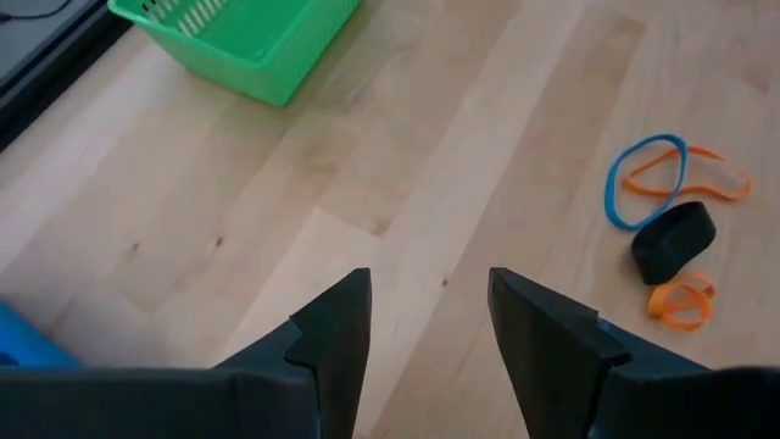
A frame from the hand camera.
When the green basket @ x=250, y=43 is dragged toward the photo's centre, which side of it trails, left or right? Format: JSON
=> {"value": "left"}
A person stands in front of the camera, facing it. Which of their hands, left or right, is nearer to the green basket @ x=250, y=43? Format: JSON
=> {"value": "right"}
